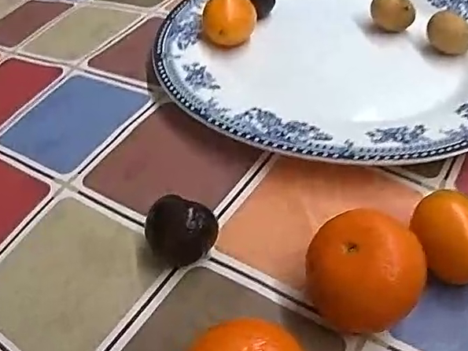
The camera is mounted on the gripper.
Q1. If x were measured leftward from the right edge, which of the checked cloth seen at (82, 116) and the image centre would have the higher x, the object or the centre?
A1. The object

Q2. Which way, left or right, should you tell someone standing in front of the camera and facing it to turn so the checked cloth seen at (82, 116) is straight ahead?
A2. Right

